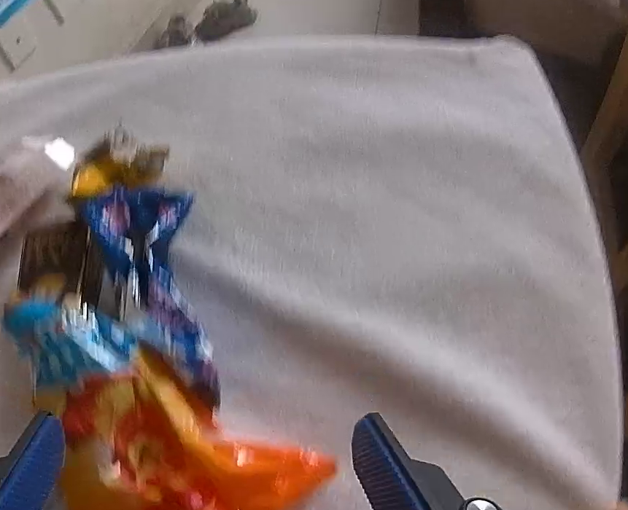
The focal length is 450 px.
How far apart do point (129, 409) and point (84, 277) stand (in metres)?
0.091

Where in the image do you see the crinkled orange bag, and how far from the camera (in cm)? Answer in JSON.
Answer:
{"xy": [185, 492], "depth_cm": 13.3}

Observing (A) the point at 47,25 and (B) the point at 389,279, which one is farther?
(A) the point at 47,25

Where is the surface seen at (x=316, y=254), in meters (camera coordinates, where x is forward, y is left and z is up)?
(0.227, -0.002, 0.000)

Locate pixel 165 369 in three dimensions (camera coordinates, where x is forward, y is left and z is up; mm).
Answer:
(156, 55, -42)

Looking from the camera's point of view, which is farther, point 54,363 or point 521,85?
point 521,85

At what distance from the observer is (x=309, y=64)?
0.309 metres

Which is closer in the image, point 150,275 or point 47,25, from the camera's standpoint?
point 150,275

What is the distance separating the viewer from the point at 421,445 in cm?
17.5

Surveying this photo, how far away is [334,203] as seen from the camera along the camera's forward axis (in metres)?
0.243

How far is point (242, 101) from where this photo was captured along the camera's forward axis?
0.293 m

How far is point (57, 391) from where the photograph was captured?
0.133 meters

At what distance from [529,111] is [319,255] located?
0.186m

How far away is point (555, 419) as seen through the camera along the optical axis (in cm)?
17.4

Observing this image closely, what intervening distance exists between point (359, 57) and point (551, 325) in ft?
0.730

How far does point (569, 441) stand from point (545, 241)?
10.3 centimetres

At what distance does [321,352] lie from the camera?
19.9 centimetres

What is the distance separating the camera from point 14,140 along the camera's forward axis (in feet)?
1.010
